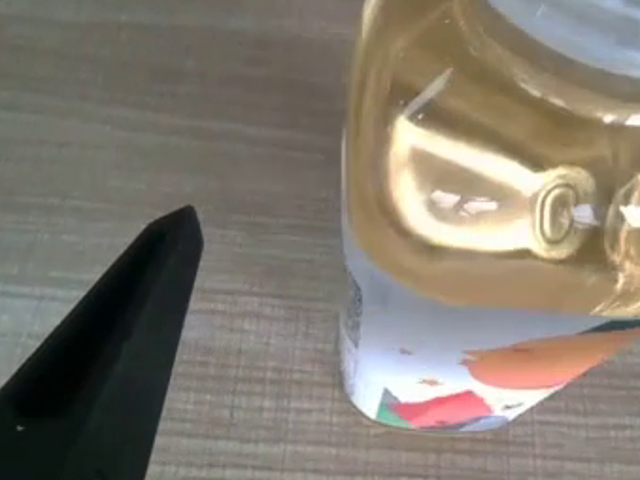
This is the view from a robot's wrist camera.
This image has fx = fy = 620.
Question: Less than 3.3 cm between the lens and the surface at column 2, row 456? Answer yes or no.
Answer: No.

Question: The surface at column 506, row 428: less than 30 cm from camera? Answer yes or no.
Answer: Yes.

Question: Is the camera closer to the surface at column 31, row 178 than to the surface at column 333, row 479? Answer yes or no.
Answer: No.

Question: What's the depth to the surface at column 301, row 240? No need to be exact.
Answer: About 23 cm.

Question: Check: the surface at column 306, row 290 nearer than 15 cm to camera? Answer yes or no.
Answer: No.

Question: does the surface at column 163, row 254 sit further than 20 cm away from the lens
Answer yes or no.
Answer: No.

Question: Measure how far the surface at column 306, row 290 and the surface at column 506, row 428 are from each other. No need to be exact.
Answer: About 8 cm.

